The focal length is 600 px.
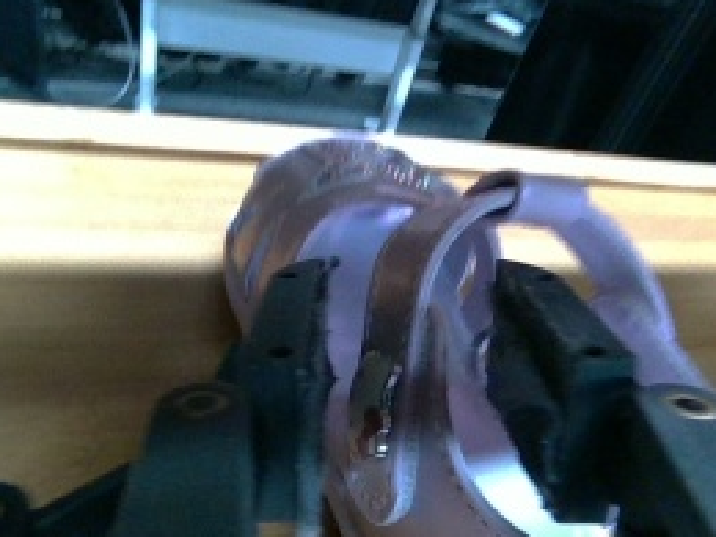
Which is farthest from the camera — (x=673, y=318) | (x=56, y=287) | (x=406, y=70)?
(x=406, y=70)

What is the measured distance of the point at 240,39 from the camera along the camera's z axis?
1663 millimetres

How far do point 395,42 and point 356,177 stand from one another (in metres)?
1.76

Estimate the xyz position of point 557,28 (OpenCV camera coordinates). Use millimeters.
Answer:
(447, -536, 1341)

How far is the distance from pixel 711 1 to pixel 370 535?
1399 mm

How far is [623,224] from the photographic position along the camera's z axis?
0.27 metres

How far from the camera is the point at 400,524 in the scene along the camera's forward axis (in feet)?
0.36

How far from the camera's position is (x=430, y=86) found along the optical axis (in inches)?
97.41

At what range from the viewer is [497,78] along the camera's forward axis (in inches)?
95.93

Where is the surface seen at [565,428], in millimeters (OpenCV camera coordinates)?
(27, 21, 77)

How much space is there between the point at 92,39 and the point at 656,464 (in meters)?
2.08

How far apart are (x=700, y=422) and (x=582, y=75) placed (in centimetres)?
144.1

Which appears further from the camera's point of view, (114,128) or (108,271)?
(114,128)

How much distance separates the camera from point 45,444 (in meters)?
0.13

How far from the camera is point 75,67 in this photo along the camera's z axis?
176.0 centimetres

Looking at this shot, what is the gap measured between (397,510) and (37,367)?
93mm

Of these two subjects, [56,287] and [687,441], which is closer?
[687,441]

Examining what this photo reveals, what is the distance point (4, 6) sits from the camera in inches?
54.90

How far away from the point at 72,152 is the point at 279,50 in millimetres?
1622

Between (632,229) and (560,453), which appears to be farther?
(632,229)

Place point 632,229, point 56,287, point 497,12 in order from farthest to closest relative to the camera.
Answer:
point 497,12 > point 632,229 > point 56,287

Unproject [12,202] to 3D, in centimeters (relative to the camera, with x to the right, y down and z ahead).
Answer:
(-10.4, -2.0, 18.1)

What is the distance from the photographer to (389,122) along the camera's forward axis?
6.323ft
